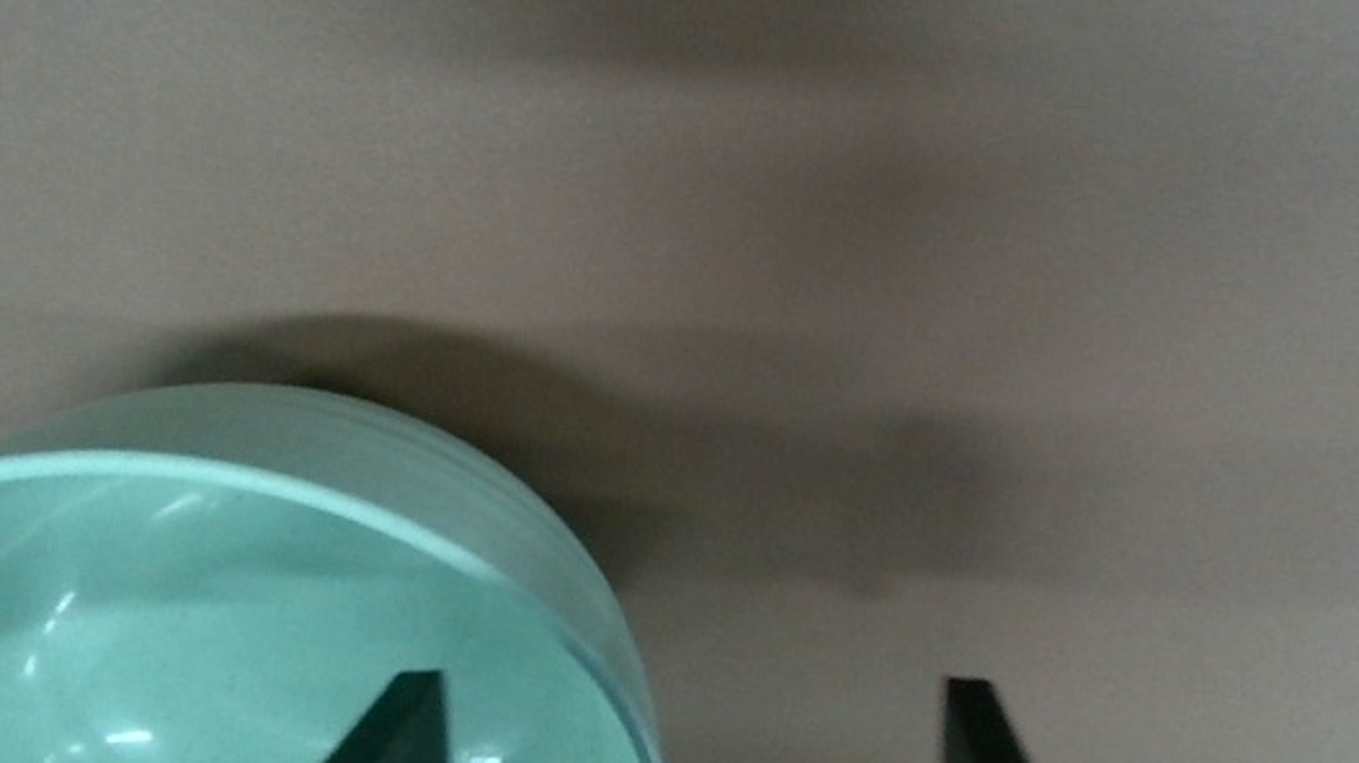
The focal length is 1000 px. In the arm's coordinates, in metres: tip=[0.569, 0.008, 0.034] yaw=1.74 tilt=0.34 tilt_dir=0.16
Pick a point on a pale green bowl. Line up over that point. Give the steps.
Pale green bowl: at (189, 578)
Spot straight below the gripper: (711, 559)
Error right in the image: about -0.096 m
Error up in the image: about 0.006 m
Image right, in the arm's axes = (cos(yaw), sin(yaw)) = (cos(1.74), sin(1.74)) = (-0.168, 0.986)
Image up, in the arm's axes = (-sin(yaw), cos(yaw)) = (-0.986, -0.168)
Move = error right * image right + error up * image up = -0.096 * (-0.168, 0.986) + 0.006 * (-0.986, -0.168) = (0.010, -0.096) m
New position = tip + move = (0.569, 0.008) + (0.010, -0.096) = (0.579, -0.088) m
Length of the move = sqrt(0.010^2 + (-0.096)^2) = 0.097 m
Lined up already (within 0.02 m)? 0.097 >= 0.02, so no
